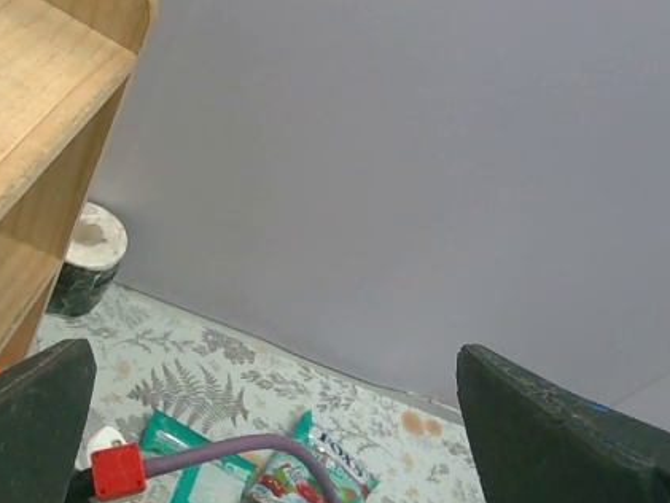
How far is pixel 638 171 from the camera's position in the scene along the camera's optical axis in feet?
2.344

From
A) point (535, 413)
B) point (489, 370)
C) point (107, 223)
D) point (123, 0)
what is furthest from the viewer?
point (107, 223)

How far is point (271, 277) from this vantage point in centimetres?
81.4

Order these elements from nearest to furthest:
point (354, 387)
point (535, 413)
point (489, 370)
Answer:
point (535, 413)
point (489, 370)
point (354, 387)

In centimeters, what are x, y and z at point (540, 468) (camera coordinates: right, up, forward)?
(3.4, -3.6, 10.5)

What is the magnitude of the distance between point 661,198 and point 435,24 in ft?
1.123

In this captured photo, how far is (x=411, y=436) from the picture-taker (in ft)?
2.998

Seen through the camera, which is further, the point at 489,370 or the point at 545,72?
the point at 545,72

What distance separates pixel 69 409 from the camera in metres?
0.128

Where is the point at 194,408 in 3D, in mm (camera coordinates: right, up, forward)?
(-172, -192, 746)

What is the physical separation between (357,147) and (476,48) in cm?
15.4

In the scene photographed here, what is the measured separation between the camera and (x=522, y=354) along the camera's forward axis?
924mm

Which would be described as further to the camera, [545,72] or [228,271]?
[228,271]

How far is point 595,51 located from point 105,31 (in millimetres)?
460

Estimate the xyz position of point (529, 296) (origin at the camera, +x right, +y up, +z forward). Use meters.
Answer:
(0.254, -0.061, 0.844)

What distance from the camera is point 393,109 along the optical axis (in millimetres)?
657

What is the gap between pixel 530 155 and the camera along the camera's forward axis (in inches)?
27.50

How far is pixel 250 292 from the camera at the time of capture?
829 millimetres

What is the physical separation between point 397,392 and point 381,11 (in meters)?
0.570

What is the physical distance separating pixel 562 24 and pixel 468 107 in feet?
0.363

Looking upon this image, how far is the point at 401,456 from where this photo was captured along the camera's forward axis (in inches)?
34.64

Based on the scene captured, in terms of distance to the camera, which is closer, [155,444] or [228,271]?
[155,444]

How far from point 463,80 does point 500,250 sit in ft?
0.783
